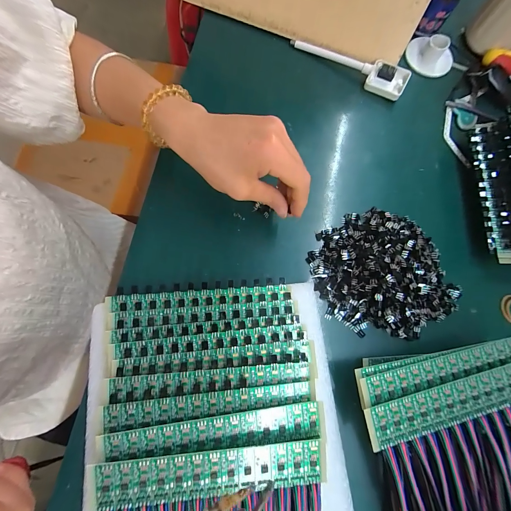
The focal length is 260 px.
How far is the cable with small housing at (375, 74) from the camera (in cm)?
34.3
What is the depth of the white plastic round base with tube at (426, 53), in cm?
35.6
